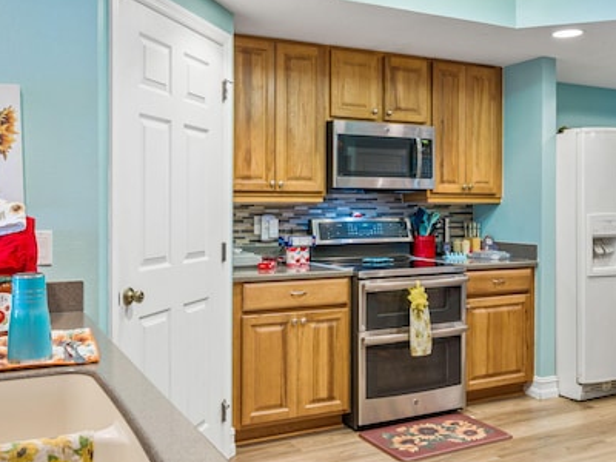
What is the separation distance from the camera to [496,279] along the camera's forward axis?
12.3ft

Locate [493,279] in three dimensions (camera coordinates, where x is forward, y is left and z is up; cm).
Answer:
(373, -117, -30)

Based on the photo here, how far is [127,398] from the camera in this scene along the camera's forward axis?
1127 millimetres

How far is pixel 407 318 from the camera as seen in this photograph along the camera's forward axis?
335 cm

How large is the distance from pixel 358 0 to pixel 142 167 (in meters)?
1.29

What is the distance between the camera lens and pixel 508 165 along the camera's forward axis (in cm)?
407

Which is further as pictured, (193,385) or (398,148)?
(398,148)

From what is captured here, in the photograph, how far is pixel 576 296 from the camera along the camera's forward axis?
149 inches

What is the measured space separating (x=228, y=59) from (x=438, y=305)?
1833mm

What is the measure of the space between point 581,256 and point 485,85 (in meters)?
1.30

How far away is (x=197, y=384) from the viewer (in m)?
2.69

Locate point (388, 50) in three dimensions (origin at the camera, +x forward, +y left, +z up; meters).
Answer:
(3.60, -0.50, 1.13)

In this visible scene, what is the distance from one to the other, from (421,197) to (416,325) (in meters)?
0.97

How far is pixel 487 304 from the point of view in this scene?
3.72 metres

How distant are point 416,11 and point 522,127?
4.84ft

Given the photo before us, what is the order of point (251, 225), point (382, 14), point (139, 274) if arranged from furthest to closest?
point (251, 225), point (382, 14), point (139, 274)

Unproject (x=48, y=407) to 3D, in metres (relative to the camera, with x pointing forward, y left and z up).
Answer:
(1.31, 0.57, -0.39)

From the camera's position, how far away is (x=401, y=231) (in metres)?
3.95

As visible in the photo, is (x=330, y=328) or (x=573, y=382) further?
(x=573, y=382)

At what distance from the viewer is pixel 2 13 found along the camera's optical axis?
1851 mm

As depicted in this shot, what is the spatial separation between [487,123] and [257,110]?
172cm

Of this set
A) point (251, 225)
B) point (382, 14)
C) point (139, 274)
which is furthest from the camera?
point (251, 225)

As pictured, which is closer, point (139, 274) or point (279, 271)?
point (139, 274)
